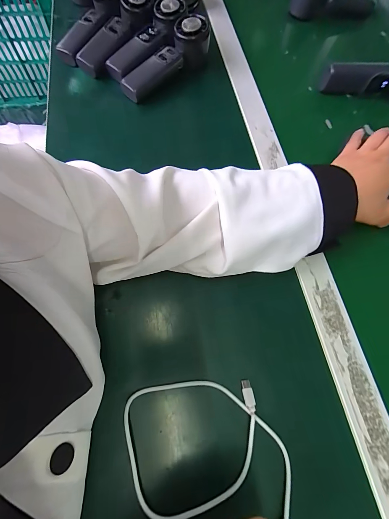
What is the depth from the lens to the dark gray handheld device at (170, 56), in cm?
40.5
